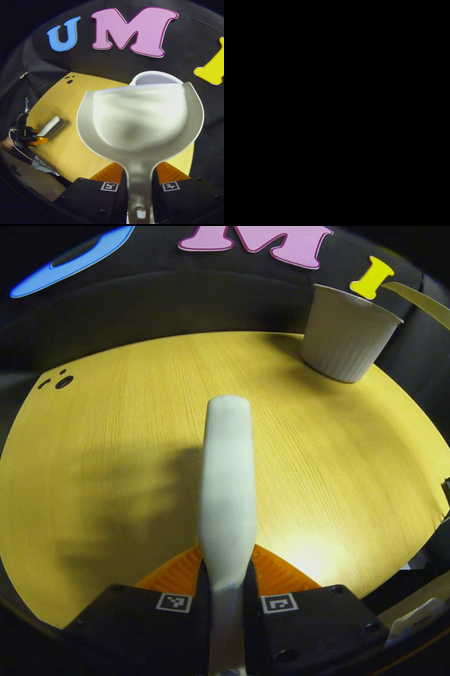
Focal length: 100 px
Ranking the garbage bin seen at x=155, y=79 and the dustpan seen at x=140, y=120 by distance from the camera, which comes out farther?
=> The garbage bin.
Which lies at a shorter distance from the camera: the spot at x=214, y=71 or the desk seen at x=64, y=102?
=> The spot at x=214, y=71.
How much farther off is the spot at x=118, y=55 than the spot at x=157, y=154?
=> 28.8 cm.
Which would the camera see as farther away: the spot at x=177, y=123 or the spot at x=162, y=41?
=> The spot at x=162, y=41.
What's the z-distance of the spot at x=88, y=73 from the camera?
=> 66.9 cm.
